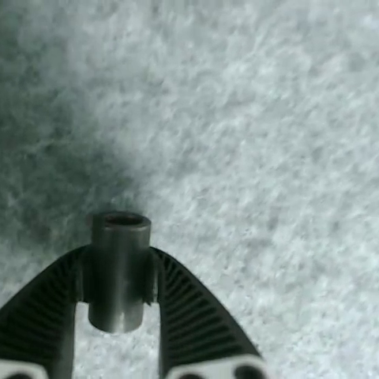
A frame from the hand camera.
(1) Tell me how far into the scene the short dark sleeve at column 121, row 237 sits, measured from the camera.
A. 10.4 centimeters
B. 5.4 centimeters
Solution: A
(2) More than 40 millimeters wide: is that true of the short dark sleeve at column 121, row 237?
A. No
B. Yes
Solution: A
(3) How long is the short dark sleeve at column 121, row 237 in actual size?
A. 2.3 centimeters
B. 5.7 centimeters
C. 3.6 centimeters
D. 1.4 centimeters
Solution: C
